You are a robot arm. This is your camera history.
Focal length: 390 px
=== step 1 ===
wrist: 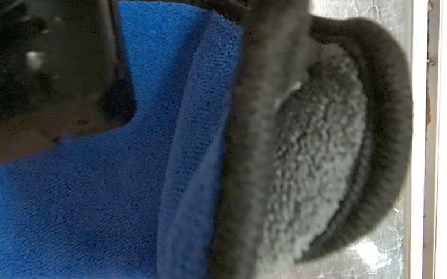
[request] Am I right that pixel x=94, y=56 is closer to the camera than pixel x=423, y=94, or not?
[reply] Yes.
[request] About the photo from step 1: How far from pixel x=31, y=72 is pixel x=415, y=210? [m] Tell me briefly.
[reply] Just about 0.251 meters.
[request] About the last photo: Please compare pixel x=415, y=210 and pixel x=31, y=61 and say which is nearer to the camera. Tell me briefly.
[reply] I'd say pixel x=31, y=61.
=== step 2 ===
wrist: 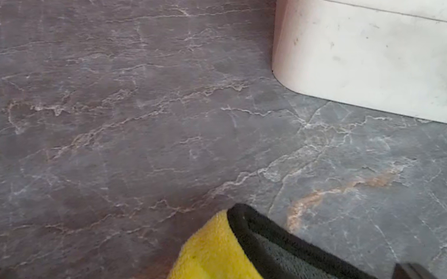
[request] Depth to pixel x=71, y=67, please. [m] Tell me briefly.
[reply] It's 0.279 meters away.
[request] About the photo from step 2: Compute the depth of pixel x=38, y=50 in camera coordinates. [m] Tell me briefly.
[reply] Pixel x=38, y=50 sits about 0.287 meters away.
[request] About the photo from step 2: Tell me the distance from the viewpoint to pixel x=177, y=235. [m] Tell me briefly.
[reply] Approximately 0.217 meters.
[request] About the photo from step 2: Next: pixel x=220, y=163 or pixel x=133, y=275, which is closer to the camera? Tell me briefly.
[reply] It's pixel x=133, y=275.
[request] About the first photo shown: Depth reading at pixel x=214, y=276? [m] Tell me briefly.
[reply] It's about 0.074 meters away.
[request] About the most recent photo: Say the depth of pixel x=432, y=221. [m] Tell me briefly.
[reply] 0.238 meters from the camera.
